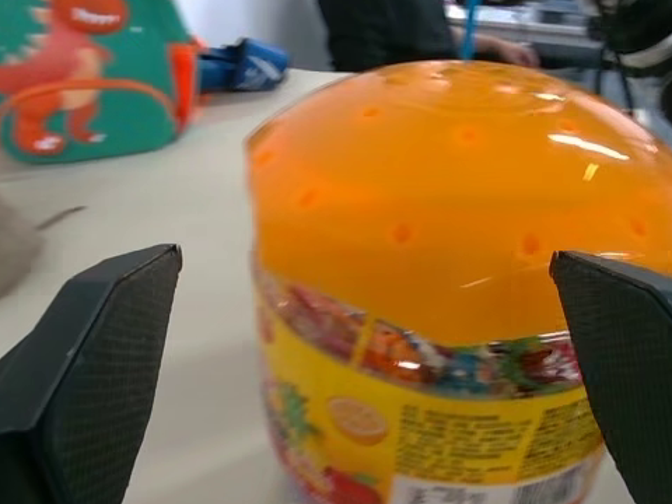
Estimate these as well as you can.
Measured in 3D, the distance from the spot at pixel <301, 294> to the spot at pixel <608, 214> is 72 mm.
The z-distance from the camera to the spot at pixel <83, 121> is 578 mm.
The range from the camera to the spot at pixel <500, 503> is 154 mm.
